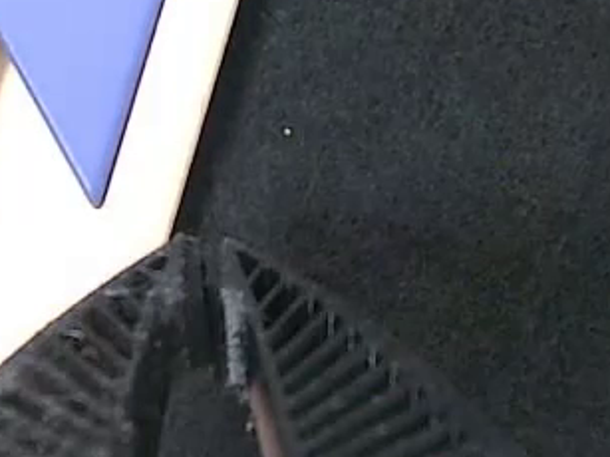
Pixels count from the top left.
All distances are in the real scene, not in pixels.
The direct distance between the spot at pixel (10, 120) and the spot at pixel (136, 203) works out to 24 mm.
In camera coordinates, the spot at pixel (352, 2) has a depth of 145 mm.
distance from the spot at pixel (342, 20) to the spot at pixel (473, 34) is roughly 22 mm
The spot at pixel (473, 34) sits 147 mm from the camera.
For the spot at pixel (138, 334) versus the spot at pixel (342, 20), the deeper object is the spot at pixel (342, 20).
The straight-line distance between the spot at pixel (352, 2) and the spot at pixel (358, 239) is 39 mm.
